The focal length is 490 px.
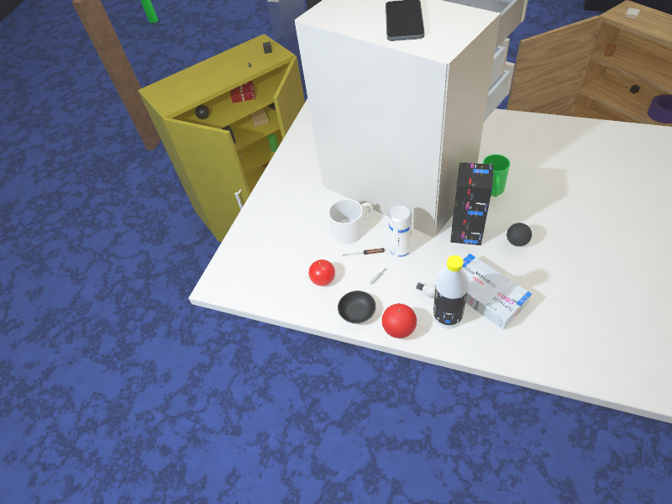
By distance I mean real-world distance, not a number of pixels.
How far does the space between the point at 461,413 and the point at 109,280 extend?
1604 mm

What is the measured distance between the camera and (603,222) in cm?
121.1

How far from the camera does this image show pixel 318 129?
48.31 inches

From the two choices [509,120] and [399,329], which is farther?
[509,120]

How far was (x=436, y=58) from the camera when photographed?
88.4cm

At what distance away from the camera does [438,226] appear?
1.22 m

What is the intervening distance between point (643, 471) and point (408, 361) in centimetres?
79.4

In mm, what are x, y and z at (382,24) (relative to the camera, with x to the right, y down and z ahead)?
(92, -450, 979)

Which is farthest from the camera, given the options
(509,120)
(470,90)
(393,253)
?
(509,120)

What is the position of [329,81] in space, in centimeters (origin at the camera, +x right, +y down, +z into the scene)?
(-1.4, -37.3, 108.6)

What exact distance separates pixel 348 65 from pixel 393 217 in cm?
33.7

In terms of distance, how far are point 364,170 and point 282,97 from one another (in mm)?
774

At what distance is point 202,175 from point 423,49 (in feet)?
4.09

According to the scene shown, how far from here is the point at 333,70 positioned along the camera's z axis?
1.05 metres

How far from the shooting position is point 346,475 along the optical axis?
160.6 cm

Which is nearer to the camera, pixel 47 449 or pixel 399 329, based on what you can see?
pixel 399 329

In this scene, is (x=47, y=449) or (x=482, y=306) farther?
(x=47, y=449)

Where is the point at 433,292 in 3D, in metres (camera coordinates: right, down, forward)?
(0.219, 0.091, 1.104)

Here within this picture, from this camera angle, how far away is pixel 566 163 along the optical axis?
1350mm

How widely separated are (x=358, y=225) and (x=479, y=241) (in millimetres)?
295

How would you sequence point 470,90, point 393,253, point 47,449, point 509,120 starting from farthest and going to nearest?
point 47,449, point 509,120, point 393,253, point 470,90

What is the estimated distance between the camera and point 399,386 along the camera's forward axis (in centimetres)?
177.5

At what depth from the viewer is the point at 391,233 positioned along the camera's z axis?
1152 mm
